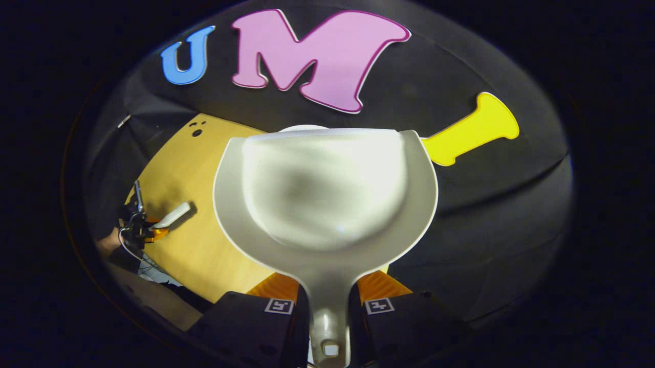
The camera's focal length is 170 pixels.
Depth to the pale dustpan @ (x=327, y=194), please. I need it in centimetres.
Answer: roughly 17.3 cm
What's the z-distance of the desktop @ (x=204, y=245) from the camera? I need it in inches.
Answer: roughly 14.5 in
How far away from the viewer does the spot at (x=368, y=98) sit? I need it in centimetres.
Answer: roughly 28.5 cm
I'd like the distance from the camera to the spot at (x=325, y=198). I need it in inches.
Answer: roughly 6.8 in
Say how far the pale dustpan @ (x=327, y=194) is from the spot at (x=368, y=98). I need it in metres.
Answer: roughly 0.258 m
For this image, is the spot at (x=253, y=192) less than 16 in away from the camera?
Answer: yes
